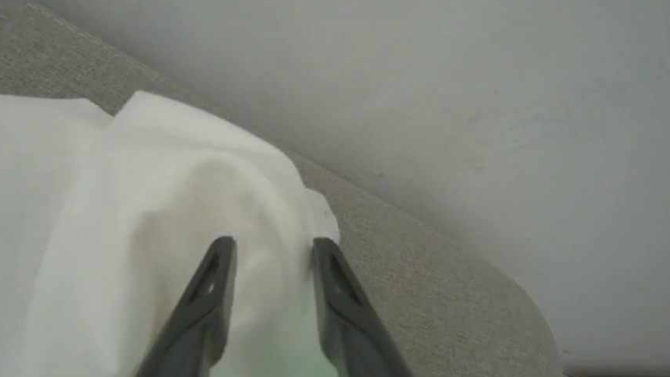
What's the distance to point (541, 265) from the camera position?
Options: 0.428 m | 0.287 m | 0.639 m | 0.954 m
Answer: 0.428 m
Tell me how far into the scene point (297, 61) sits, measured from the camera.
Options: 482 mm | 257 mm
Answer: 257 mm
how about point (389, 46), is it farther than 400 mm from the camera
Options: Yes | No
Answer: No
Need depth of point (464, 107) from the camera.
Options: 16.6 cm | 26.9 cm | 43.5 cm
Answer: 26.9 cm
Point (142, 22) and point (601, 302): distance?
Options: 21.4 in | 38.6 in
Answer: 21.4 in
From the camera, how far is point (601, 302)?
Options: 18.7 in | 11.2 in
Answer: 18.7 in
